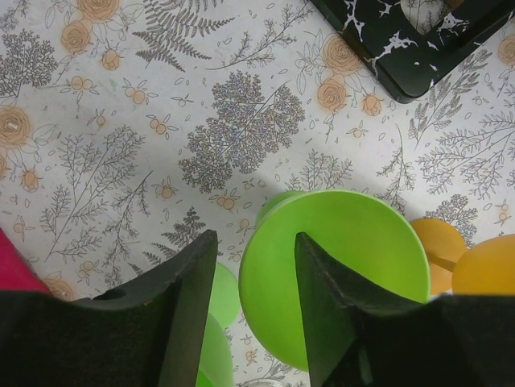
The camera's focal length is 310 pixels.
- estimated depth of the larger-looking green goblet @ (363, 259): 14.7 centimeters
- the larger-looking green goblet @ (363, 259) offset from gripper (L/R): right: 5.3 centimeters
